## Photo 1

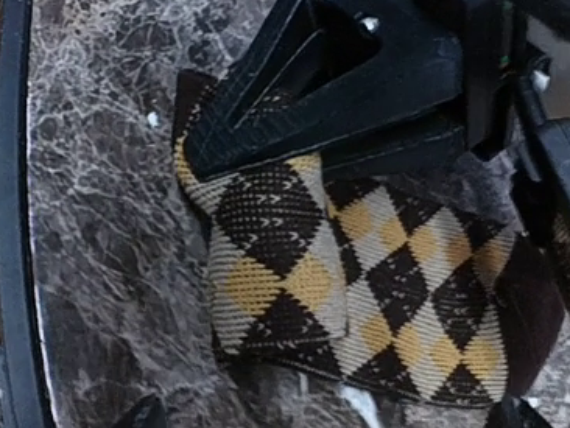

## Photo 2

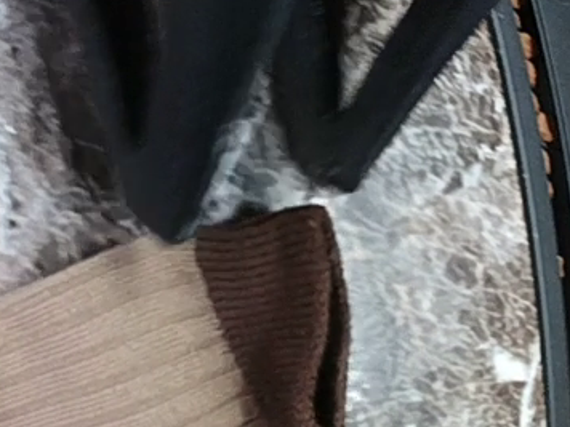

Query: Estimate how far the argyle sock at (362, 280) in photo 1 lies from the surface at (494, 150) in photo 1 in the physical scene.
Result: My estimate is 7.0 centimeters.
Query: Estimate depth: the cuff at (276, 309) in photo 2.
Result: The cuff at (276, 309) in photo 2 sits about 10.5 centimeters away.
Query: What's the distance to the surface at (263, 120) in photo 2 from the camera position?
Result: Close to 11.8 centimeters.
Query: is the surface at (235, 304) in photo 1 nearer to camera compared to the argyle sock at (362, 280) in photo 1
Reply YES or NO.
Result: YES.
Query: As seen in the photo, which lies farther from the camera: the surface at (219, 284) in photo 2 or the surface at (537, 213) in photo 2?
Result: The surface at (537, 213) in photo 2 lies farther out.
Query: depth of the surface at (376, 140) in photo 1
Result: Close to 15.4 centimeters.
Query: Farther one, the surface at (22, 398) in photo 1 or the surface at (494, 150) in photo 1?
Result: I think the surface at (494, 150) in photo 1.
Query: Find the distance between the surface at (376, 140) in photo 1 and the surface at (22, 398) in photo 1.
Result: I'd say 12.4 centimeters.
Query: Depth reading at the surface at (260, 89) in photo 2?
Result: That's 11.8 centimeters.
